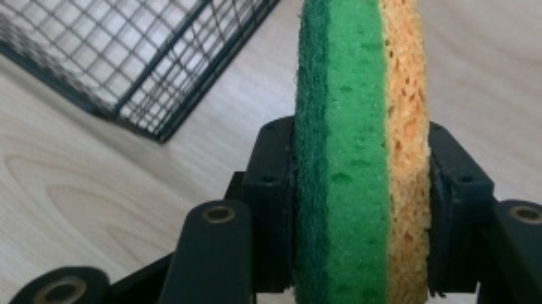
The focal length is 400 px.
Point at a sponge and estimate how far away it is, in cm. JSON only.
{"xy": [362, 116], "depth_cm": 7.7}
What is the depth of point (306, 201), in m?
0.078
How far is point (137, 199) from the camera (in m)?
0.214
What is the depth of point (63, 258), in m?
0.206
